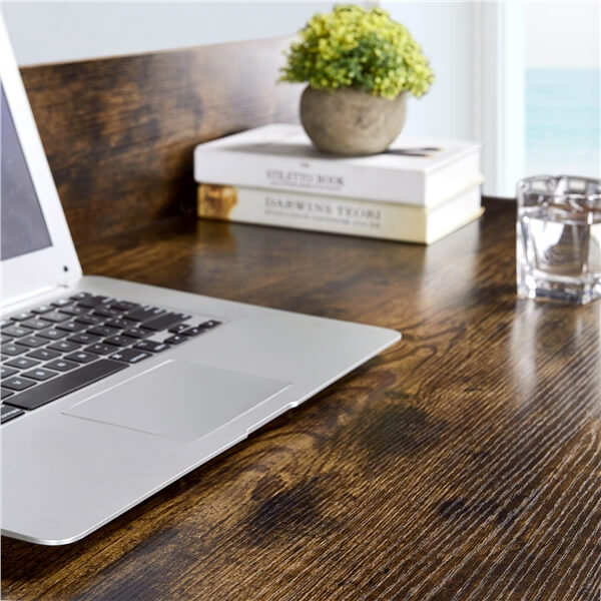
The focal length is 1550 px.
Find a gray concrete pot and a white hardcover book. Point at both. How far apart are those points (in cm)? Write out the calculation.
Gray concrete pot: at (351, 120), depth ≈ 131.6 cm
White hardcover book: at (339, 172), depth ≈ 131.0 cm
Offset across the image ≈ 4.6 cm
Depth offset = 131.6 - 131.0 = 0.6 cm
Straight-line distance = √(offset across the image² + depth offset²) = √(4.6² + 0.6²) = 4.6 cm
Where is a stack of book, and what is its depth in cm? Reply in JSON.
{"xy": [341, 184], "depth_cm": 131.2}
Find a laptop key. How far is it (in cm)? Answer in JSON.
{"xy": [164, 322], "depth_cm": 106.2}
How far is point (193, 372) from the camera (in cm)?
99.0
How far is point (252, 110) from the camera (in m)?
1.483
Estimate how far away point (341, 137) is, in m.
1.323
